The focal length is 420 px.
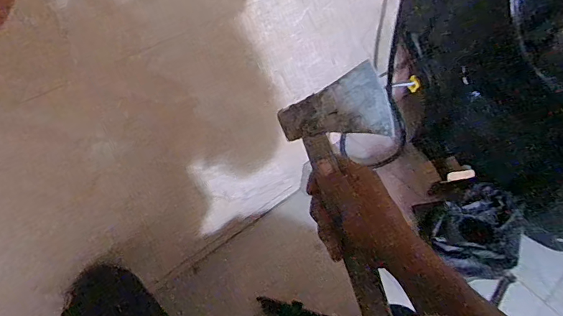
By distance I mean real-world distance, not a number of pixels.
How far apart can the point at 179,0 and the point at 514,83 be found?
2.458ft

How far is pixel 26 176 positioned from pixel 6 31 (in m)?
0.198

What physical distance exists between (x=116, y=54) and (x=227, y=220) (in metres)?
0.558

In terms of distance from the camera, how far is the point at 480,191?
0.998 meters

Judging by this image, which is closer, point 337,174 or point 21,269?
point 337,174

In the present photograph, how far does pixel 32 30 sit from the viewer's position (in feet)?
1.357

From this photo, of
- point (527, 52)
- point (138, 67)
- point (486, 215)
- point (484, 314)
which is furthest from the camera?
point (486, 215)

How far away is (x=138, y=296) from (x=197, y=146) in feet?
0.919

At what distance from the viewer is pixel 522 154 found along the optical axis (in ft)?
3.415

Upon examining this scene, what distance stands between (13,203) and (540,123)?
101.9 cm

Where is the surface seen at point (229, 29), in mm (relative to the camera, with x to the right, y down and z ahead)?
(-75, -184, 605)

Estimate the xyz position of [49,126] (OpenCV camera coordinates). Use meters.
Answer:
(-0.273, -0.038, 0.498)

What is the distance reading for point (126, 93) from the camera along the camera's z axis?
54.2 centimetres

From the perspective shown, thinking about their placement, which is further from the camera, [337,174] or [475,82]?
[475,82]

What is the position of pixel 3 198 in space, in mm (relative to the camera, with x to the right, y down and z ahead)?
(-348, 51, 528)

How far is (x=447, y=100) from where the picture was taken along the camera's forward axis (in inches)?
41.11

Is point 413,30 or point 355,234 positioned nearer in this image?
point 355,234

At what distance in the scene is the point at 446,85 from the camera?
1.018 metres

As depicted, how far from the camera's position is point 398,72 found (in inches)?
41.53

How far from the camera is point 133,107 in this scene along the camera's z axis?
0.568 m

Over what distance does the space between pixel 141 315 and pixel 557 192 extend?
39.28 inches

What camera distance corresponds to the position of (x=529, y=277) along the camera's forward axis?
0.967m

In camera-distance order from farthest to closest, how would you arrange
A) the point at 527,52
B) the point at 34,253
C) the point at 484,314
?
1. the point at 527,52
2. the point at 34,253
3. the point at 484,314
